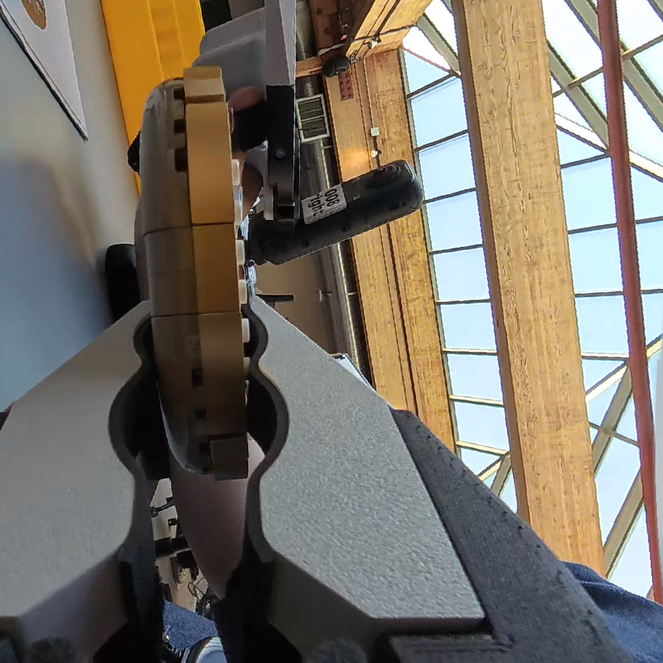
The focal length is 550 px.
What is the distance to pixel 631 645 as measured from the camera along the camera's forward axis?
1.102ft

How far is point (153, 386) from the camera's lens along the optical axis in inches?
4.08

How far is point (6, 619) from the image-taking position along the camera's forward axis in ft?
0.182

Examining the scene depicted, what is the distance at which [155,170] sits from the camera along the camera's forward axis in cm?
9.9

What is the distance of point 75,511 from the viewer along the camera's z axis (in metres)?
0.070

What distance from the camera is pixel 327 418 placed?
3.73 inches

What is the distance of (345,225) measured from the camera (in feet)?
1.280

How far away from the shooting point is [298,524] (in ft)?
0.245
